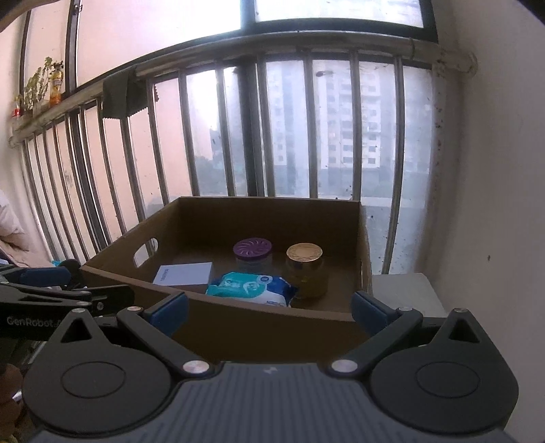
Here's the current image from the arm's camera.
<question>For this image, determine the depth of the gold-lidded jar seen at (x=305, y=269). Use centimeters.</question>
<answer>I'd estimate 37.0 cm.</answer>
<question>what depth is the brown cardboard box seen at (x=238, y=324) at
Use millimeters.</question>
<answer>Its depth is about 223 mm.</answer>
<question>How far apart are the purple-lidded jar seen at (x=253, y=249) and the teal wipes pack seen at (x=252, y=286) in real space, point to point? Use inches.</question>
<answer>4.4 in</answer>
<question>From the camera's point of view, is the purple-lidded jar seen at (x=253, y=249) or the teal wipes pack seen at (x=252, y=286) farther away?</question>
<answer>That's the purple-lidded jar.</answer>
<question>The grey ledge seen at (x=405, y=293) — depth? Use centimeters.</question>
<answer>About 37.3 cm from the camera.</answer>
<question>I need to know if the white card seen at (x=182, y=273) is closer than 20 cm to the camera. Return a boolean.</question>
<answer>False</answer>
